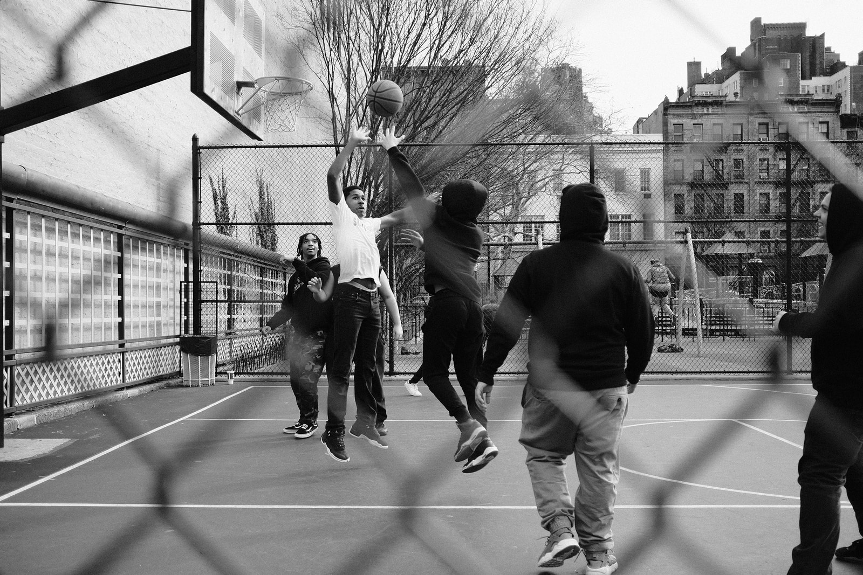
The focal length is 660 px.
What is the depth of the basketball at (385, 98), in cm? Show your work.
Edges: (385, 79), (385, 117)
True size: about 21.2 cm
Apparent size = 117 - 79 = 38 px
Depth = focal length * true size / apparent size = 660 * 21.2 / 38 = 368.2 cm
